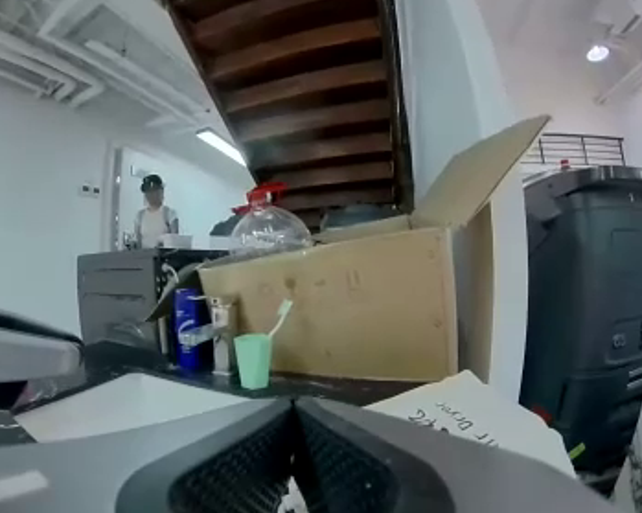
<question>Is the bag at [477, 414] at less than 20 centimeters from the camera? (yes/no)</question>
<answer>no</answer>
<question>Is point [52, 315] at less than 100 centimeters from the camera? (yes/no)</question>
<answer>no</answer>
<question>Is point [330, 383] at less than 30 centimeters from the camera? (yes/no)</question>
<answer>no</answer>
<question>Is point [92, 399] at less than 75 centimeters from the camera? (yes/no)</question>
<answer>yes</answer>
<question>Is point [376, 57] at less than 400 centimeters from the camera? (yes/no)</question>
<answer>yes</answer>
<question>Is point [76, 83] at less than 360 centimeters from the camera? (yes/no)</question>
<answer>yes</answer>
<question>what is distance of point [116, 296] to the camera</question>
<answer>about 84 centimeters</answer>
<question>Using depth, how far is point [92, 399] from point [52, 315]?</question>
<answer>about 209 centimeters</answer>
